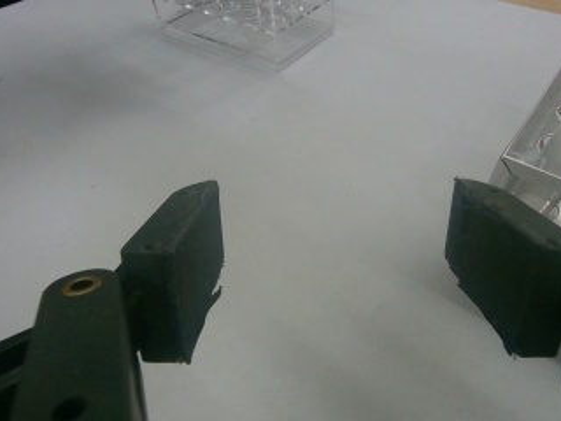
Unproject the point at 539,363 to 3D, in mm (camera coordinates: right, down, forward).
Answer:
(109, 65, 152)

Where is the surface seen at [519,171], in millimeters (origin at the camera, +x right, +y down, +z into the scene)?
(86, -14, 130)

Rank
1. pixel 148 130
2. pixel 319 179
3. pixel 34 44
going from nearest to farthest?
pixel 319 179 → pixel 148 130 → pixel 34 44

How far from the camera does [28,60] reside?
362 mm

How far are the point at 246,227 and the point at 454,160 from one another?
0.136m

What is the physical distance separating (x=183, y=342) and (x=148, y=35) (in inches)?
14.80

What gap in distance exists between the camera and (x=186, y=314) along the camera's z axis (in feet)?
0.251

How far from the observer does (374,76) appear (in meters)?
0.301

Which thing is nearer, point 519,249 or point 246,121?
point 519,249

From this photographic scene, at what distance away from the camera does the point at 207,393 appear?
16.0 cm

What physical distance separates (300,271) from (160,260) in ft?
0.419

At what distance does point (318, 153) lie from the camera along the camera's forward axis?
0.813ft

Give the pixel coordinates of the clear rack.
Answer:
(242,27)

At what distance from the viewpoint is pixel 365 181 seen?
0.228 m

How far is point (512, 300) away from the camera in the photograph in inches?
2.89

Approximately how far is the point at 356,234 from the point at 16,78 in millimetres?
325

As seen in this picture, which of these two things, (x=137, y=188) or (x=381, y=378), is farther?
(x=137, y=188)

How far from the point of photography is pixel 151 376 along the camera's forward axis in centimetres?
16.7
